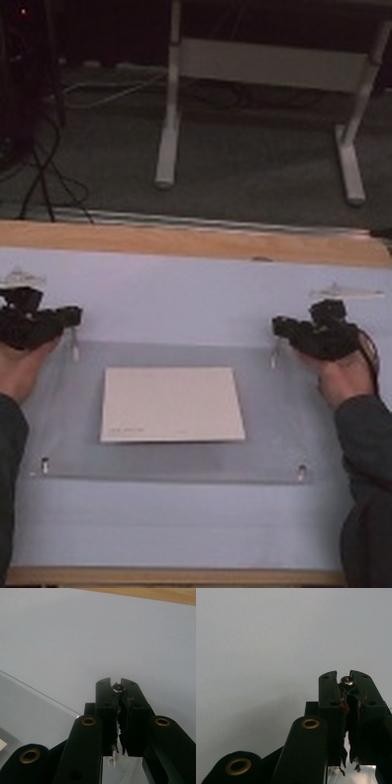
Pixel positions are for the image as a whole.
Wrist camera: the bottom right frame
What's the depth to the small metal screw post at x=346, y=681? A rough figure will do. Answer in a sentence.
The picture puts the small metal screw post at x=346, y=681 at a depth of 96 mm.

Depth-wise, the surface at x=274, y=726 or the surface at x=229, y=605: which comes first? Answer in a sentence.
Of the surface at x=274, y=726 and the surface at x=229, y=605, the one in front from the camera's view is the surface at x=274, y=726.

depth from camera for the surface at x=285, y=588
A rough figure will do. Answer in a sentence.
As far as I can tell, the surface at x=285, y=588 is 227 mm from the camera.

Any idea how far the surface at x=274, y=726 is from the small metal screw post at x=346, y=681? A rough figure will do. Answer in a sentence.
The Euclidean distance from the surface at x=274, y=726 to the small metal screw post at x=346, y=681 measures 63 mm.

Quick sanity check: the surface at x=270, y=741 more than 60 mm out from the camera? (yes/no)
Yes

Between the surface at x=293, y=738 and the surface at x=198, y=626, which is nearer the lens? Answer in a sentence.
Checking the surface at x=198, y=626 against the surface at x=293, y=738, the one with less depth is the surface at x=293, y=738.

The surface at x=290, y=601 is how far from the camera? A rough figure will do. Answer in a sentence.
The camera sees the surface at x=290, y=601 at a depth of 215 mm.

